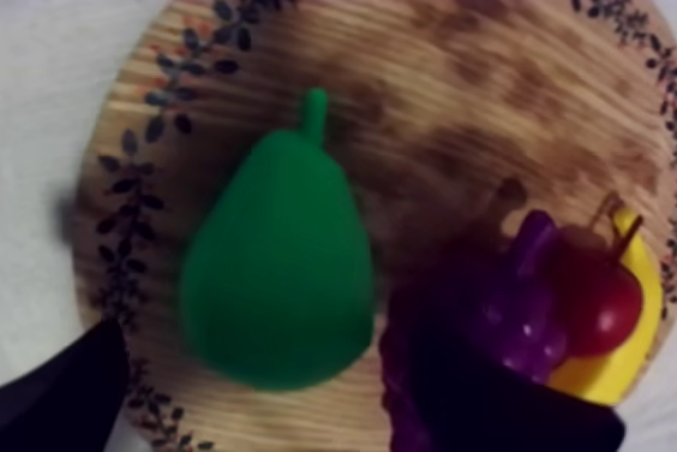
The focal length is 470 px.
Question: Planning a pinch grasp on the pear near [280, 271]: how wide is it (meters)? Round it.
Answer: 0.06 meters.

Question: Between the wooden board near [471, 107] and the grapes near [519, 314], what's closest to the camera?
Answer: The grapes.

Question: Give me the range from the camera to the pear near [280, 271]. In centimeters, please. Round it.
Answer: 13 centimeters.

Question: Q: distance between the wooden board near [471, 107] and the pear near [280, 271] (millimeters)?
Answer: 94 millimeters.

